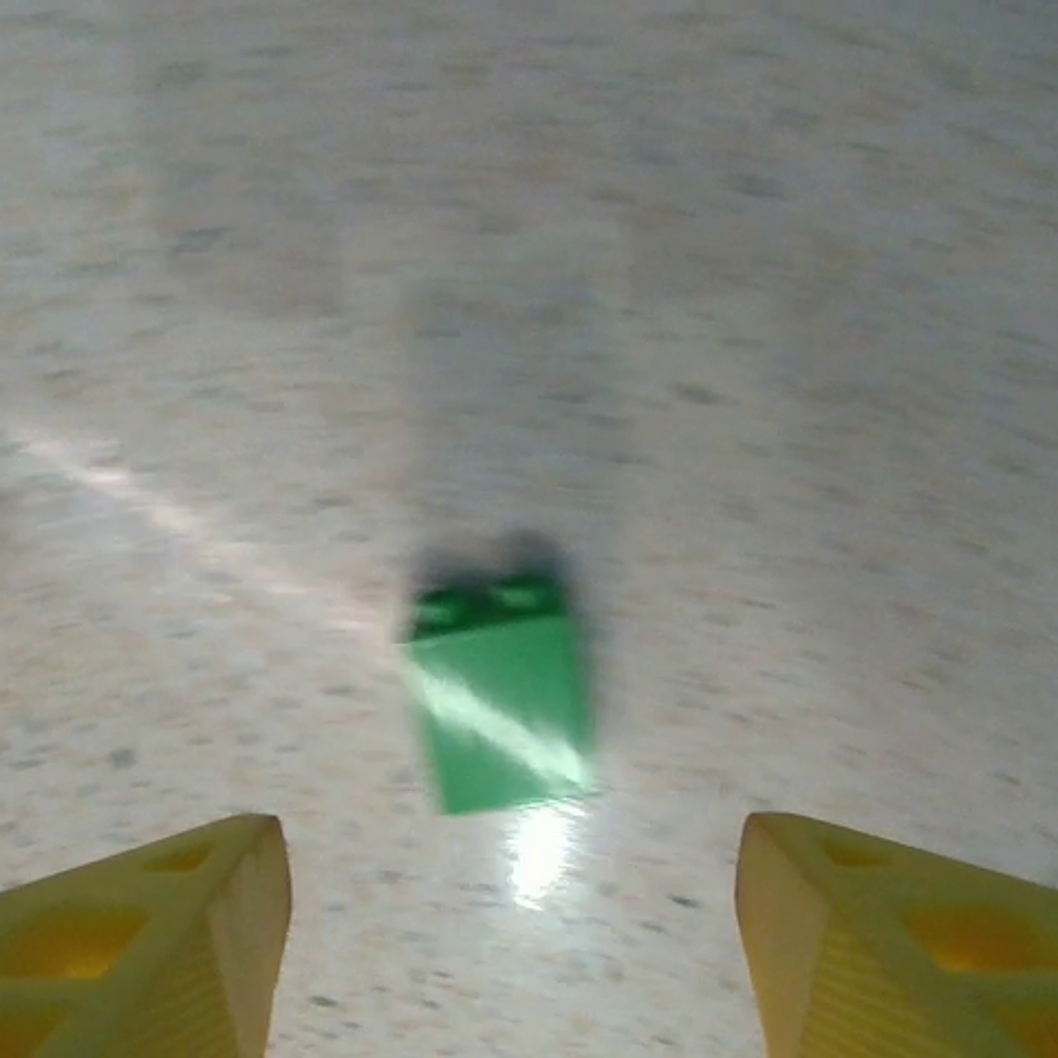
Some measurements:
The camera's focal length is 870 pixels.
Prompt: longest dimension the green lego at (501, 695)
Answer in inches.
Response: 1.8 in.

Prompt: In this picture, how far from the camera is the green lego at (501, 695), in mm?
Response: 159 mm.

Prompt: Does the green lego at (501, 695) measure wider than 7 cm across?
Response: No.

